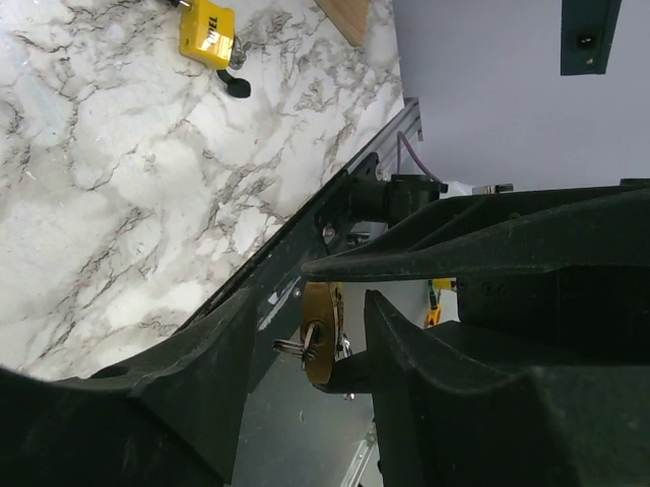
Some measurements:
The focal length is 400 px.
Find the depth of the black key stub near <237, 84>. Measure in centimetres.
36.9 centimetres.

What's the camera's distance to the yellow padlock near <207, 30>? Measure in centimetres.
32.2 centimetres.

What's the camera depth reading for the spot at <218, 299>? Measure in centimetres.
40.8 centimetres.

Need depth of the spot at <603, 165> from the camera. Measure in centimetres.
69.3 centimetres.

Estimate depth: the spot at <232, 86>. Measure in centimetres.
37.0 centimetres.

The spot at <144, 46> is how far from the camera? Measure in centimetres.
30.4 centimetres.

